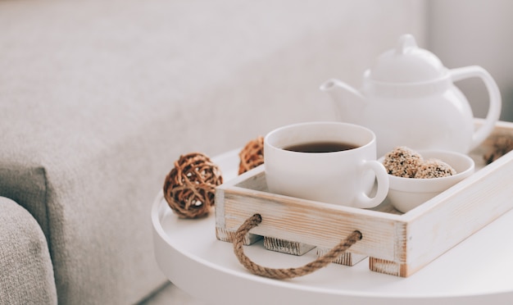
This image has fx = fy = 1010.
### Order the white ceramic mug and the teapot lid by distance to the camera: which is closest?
white ceramic mug

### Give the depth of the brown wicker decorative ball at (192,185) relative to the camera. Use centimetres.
108.8

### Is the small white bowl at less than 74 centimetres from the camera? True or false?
False

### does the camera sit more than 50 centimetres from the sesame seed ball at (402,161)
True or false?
True

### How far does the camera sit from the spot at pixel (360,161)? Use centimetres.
97.2

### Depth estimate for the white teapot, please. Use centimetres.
111.0

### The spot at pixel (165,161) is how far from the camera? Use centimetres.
141.3

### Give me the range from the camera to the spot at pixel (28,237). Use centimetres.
112.5

